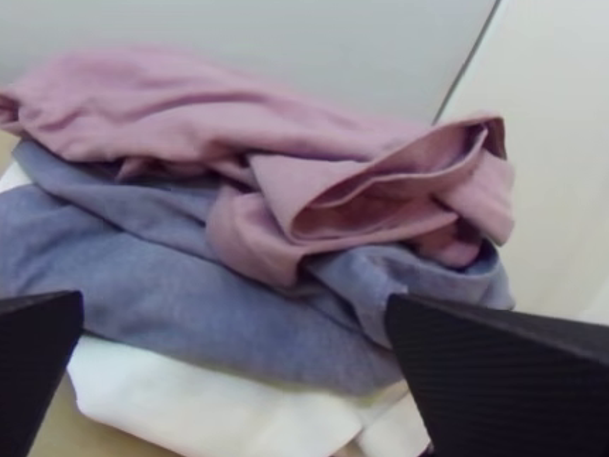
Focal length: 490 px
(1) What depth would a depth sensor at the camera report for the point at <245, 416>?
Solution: 19.3 cm
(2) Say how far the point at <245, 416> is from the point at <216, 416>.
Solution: 1.2 cm
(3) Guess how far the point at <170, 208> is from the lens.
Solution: 21.7 cm
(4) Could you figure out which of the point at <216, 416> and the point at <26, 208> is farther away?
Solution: The point at <26, 208>
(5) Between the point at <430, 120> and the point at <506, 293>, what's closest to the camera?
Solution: The point at <506, 293>
